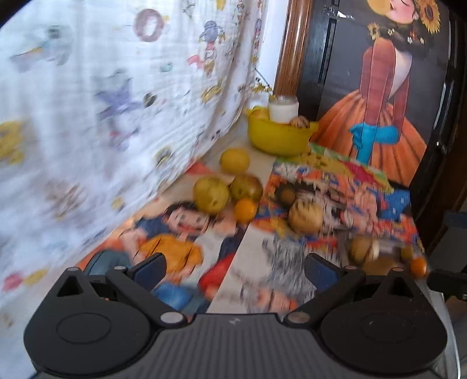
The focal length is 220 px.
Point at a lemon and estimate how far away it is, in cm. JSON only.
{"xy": [234, 161], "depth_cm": 42.0}
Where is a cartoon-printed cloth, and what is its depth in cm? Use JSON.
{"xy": [116, 94], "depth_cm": 14.2}
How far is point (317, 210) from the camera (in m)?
0.303
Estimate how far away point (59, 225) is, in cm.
13.1
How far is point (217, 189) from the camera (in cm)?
30.4
